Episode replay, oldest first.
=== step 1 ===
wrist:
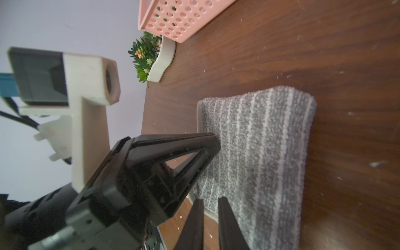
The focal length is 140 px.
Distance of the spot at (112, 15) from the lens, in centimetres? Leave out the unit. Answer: 56.3
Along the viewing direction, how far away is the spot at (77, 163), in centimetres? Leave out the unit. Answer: 9.3
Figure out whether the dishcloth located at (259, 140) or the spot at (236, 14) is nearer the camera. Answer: dishcloth located at (259, 140)
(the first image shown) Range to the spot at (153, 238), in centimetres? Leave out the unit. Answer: 36.6
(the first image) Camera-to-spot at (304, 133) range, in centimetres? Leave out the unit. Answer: 9.4
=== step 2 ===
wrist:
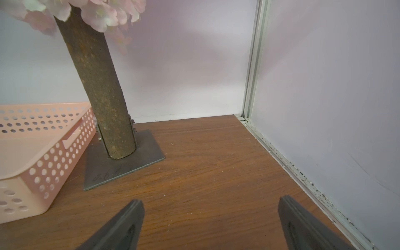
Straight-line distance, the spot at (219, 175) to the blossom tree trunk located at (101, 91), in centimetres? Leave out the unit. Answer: 26.5
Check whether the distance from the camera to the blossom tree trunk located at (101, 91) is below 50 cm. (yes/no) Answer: yes
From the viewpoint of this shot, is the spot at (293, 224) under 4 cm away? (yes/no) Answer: no
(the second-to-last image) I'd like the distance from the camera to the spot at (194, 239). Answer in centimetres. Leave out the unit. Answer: 6.1
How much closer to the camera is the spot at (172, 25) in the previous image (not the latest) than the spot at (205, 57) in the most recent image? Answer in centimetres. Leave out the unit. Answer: 21.9
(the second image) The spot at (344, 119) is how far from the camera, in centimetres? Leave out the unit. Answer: 26.5
